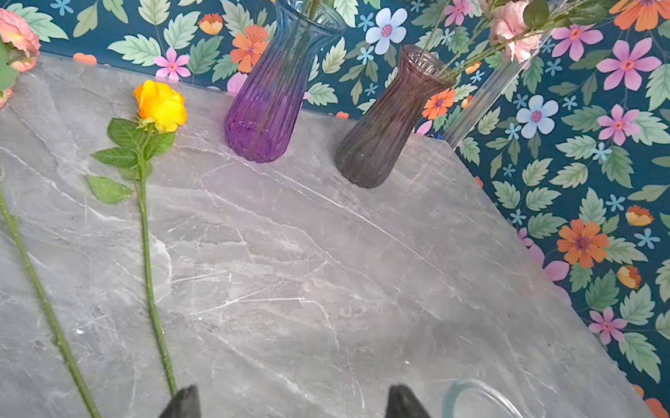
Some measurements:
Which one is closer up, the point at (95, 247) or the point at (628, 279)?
The point at (95, 247).
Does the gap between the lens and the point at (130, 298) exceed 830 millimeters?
No.
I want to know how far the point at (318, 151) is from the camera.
698 millimeters.
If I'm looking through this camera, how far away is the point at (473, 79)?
958 millimeters.
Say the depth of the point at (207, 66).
664 millimeters.
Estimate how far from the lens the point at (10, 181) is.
378 millimeters.
